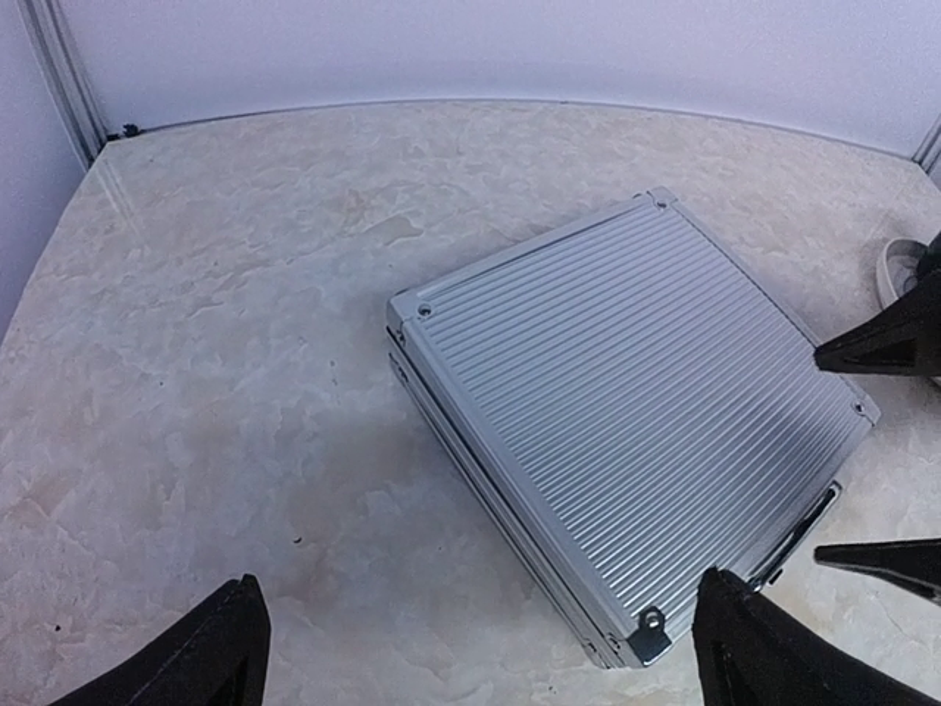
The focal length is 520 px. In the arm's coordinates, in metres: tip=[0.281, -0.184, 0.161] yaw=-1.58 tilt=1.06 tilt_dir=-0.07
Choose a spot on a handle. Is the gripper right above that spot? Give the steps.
Handle: at (800, 530)
Where the gripper would land: (450, 644)
Offset right in the image ≈ 0.164 m
Offset up in the image ≈ 0.032 m
Image right, in the arm's axes = (cos(yaw), sin(yaw)) = (cos(-1.58), sin(-1.58)) = (-0.009, -1.000)
Image up, in the arm's axes = (-sin(yaw), cos(yaw)) = (1.000, -0.009)
Move = offset right × image right + offset up × image up = 0.164 × (-0.009, -1.000) + 0.032 × (1.000, -0.009) = (0.031, -0.164) m
New position = tip + move = (0.281, -0.184) + (0.031, -0.164) = (0.312, -0.348) m
Distance to move = √(0.031² + (-0.164)²) = 0.167 m
Lined up (within 0.02 m)? 0.167 ≥ 0.02, so no
